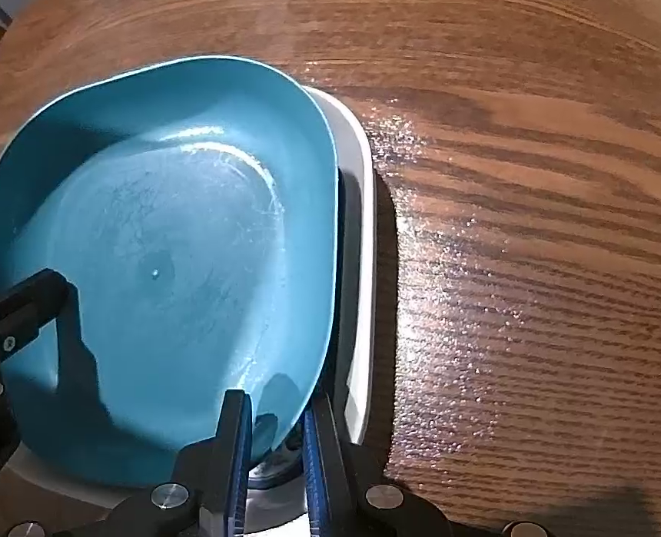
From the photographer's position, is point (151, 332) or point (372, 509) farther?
point (151, 332)

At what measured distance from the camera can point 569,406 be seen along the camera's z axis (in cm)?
12.5

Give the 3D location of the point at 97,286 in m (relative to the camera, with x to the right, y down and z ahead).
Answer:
(-0.085, 0.006, 0.159)

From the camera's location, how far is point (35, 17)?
284 millimetres

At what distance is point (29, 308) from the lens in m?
0.137

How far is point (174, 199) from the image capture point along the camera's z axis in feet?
0.531

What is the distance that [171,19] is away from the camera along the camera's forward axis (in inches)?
8.96

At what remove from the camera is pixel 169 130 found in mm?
165

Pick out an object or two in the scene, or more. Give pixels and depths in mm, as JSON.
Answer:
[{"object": "white plate", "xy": [359, 250], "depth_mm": 142}]

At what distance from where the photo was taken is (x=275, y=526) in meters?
0.122

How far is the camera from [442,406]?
0.133m

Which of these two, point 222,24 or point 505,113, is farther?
point 222,24

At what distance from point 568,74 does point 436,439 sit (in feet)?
0.487

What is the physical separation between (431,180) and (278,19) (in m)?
0.117

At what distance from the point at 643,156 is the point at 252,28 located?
182 millimetres

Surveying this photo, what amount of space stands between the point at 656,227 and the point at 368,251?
10.3 cm

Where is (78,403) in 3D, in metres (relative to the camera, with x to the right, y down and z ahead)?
(-0.088, 0.048, 0.145)

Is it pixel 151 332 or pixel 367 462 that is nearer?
pixel 367 462
